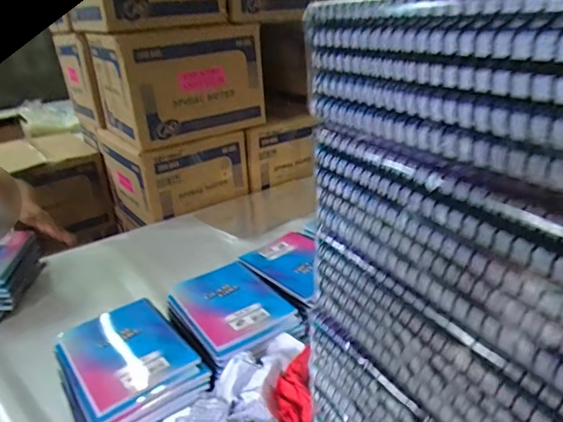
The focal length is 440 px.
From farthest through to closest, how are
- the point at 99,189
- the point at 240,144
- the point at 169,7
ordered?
1. the point at 99,189
2. the point at 240,144
3. the point at 169,7

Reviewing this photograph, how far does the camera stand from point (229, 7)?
1228 mm

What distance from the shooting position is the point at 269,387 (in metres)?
0.589

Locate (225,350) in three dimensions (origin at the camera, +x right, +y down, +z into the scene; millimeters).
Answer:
(-82, 205, 652)

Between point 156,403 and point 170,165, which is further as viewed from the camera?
point 170,165

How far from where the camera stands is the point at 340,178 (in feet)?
0.713

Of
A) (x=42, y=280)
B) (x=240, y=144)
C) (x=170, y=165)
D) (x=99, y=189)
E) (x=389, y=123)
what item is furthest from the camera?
(x=99, y=189)

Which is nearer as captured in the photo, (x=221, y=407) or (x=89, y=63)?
(x=221, y=407)

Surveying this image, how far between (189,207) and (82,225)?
0.402 m

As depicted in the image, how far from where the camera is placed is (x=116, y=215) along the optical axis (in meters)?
1.570

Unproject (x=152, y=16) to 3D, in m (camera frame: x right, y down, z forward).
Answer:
(-0.325, -0.491, 1.115)

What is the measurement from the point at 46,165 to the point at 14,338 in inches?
30.26

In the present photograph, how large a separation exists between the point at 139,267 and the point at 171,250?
86mm

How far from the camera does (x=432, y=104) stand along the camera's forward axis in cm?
15.8

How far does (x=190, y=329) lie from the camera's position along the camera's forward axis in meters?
0.686

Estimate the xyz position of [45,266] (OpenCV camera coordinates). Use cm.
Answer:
(-53.7, 12.7, 100.6)

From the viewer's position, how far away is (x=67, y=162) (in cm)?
162.1

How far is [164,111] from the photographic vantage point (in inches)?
47.28

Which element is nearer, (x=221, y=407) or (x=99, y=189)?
(x=221, y=407)

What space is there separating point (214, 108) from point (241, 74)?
0.129 metres

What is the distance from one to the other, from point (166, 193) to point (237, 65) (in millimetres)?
424

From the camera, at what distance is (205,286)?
0.786m

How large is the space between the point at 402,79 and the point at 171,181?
45.07 inches
